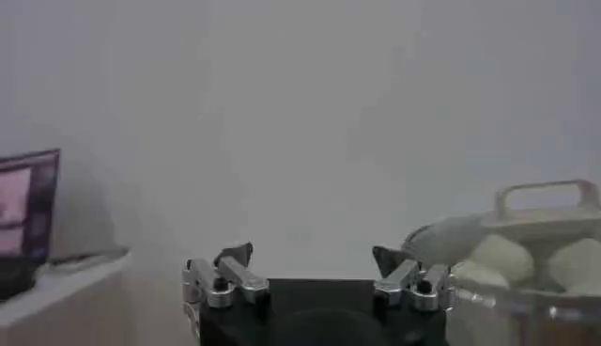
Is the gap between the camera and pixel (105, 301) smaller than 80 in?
Yes.
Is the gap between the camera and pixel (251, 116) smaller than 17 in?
No.
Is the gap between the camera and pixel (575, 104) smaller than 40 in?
Yes.
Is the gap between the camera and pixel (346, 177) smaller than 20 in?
No.
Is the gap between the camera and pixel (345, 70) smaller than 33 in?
Yes.
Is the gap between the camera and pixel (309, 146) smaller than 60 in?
Yes.
